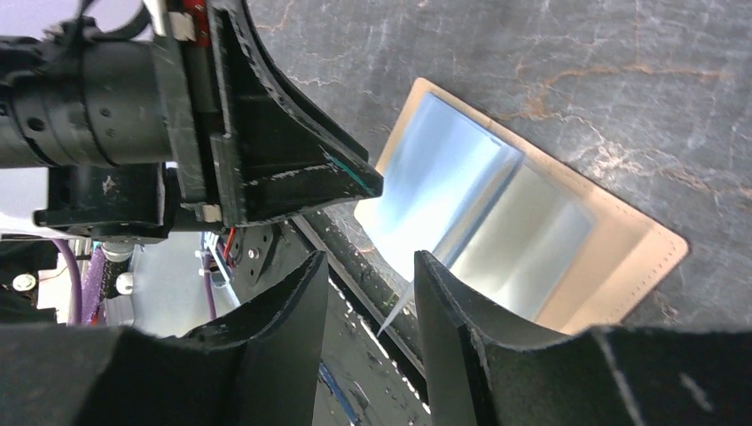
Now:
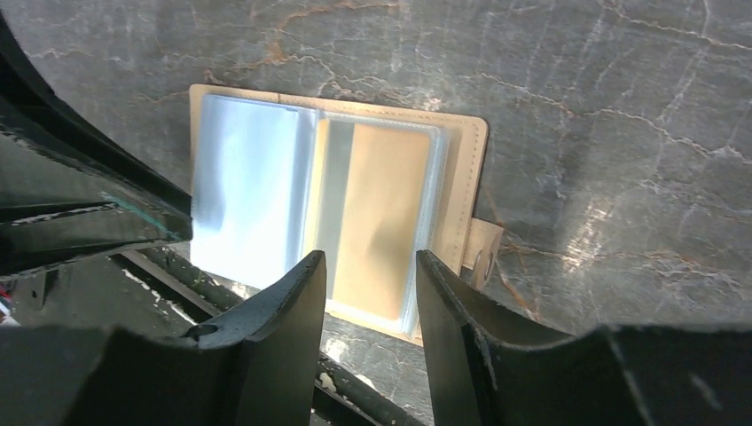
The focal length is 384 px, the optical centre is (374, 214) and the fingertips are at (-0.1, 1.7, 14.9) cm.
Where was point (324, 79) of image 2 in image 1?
[589, 143]
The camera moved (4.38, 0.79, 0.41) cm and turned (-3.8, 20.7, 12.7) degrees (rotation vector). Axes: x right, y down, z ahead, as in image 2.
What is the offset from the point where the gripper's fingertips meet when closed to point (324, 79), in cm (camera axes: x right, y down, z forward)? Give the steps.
Same point in image 1: (589, 143)
Lens distortion: small
With the camera's turn undone = (589, 143) rotated by (3.8, -20.7, -12.7) degrees = (414, 99)
Disparity in x = 414 - 324 = 90 px
Pixels from centre = 414 - 374 = 40 px
Depth = (focal length * move right - pixels from centre * move ahead) / disparity = (384 * 4.38 - 40 * 0.41) / 90 = (1681.92 - 16.4) / 90 = 1665.52 / 90 = 18.5 cm
Right of the camera = (x - centre x) * depth / focal length = (324 - 374) * 18.5 / 384 = -2.4 cm
Down from the camera = (y - centre y) * depth / focal length = (79 - 214) * 18.5 / 384 = -6.5 cm
Offset = (right, down, depth) - fingertips = (-2.4, -6.5, 18.5) - (-0.1, 1.7, 14.9) = (-2.3, -8.2, 3.6) cm
Between the fingers? no
